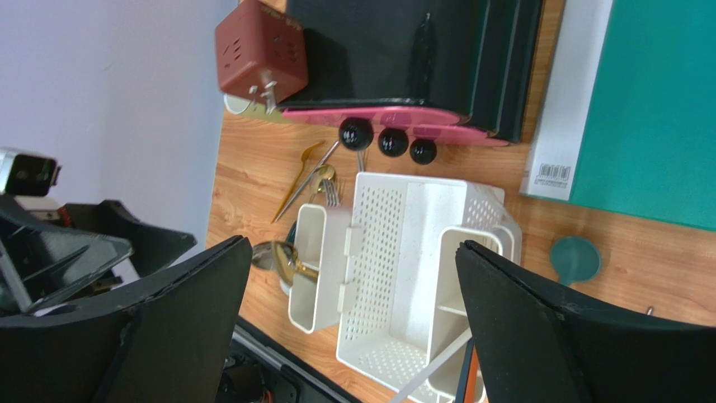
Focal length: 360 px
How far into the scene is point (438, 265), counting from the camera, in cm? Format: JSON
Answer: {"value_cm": 27}
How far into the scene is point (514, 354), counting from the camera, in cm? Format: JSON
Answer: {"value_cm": 9}
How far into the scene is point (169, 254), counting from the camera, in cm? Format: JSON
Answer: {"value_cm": 38}
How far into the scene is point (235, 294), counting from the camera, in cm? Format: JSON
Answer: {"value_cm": 13}
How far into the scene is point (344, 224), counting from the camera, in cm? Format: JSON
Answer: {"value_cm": 37}
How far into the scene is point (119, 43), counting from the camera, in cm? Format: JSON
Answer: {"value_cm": 65}
